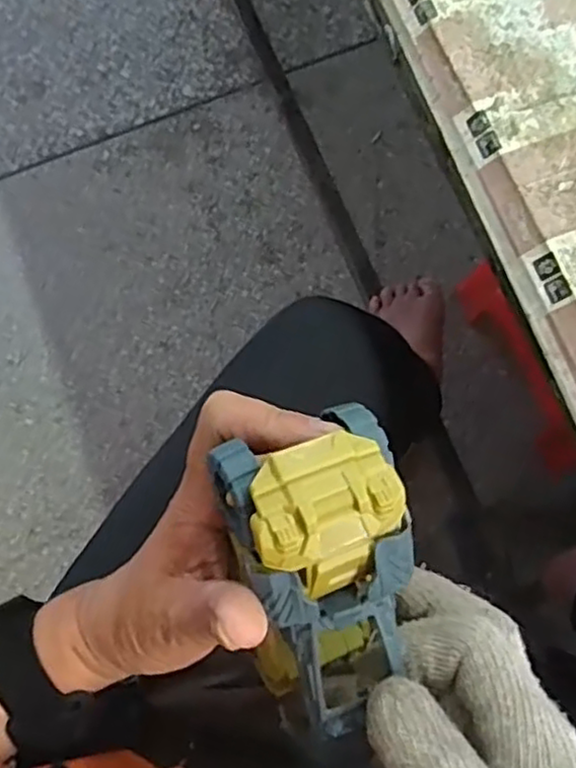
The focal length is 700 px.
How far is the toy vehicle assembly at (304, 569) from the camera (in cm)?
27.3
